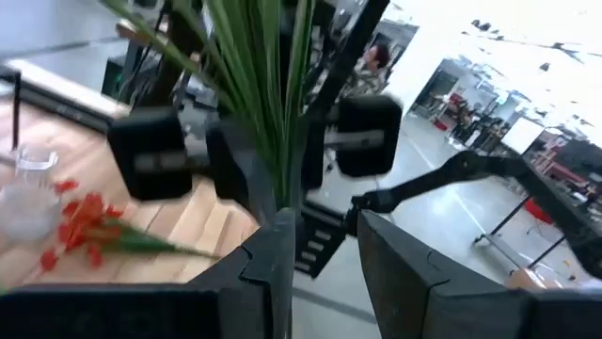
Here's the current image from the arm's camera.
Let me know the depth of point (414, 72). (in feet) Round it. Reply in plain English.
16 feet from the camera.
Let me know the depth of point (456, 116). (in feet) Round it. Reply in plain English.
16 feet from the camera.
How far away from the viewer does point (546, 233) sit, in feet? Round it. Reply in plain English.
14 feet.
Ranking point (424, 205) and point (134, 265) by distance from the camera, which comes out farther? Reply in plain English.
Point (424, 205), by depth.
